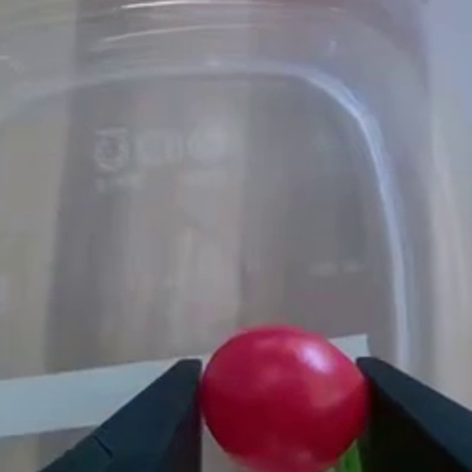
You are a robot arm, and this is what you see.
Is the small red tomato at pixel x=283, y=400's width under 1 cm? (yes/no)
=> no
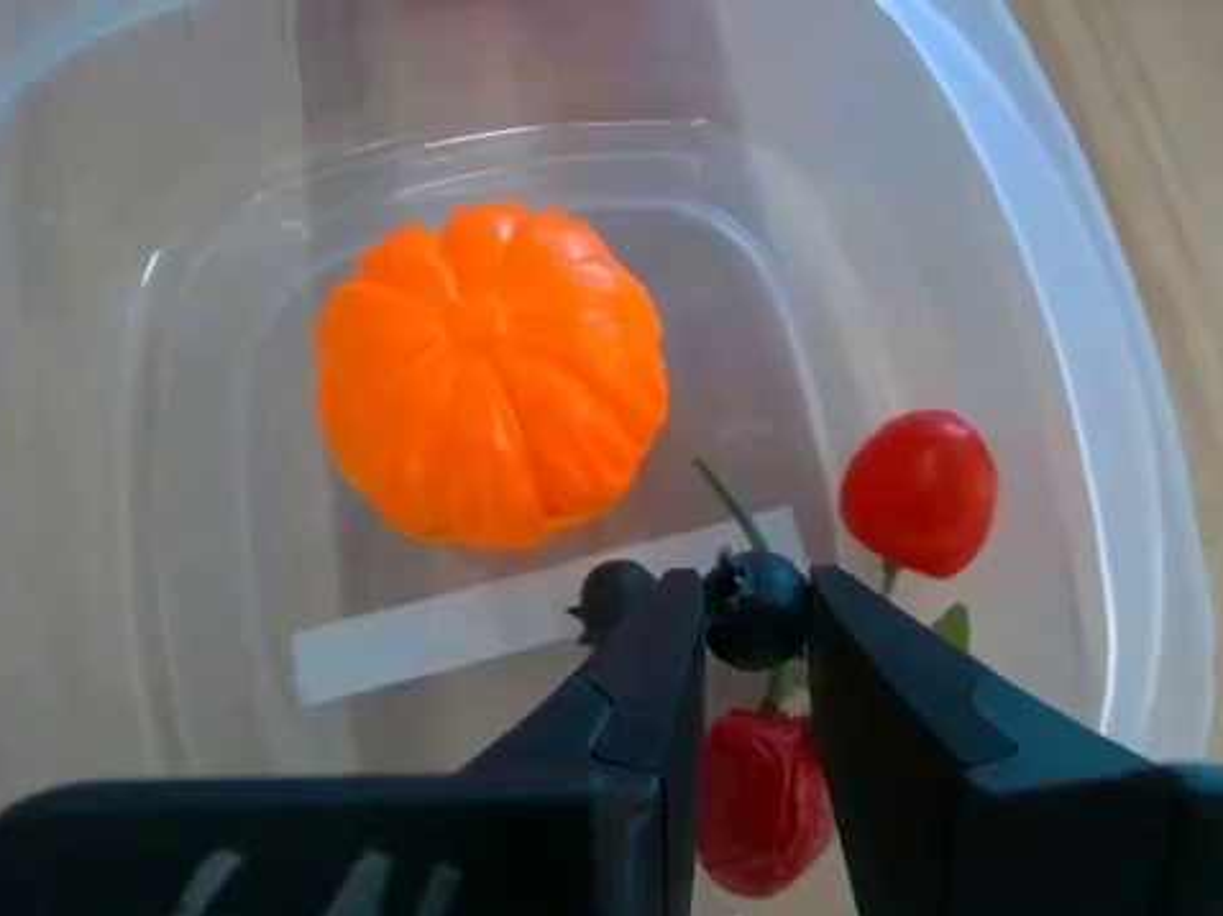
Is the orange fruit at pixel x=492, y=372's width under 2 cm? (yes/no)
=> no
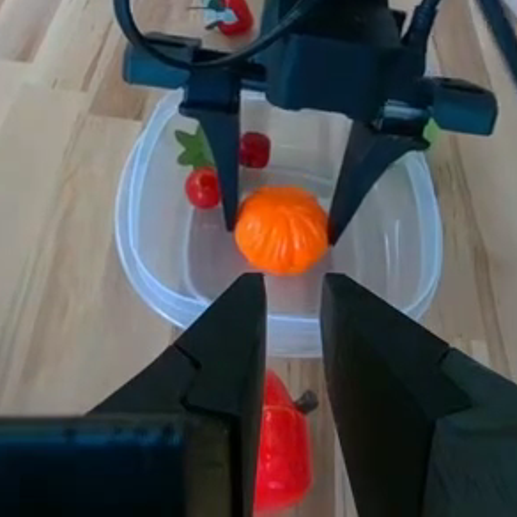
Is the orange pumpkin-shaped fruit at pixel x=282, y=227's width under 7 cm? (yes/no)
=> yes
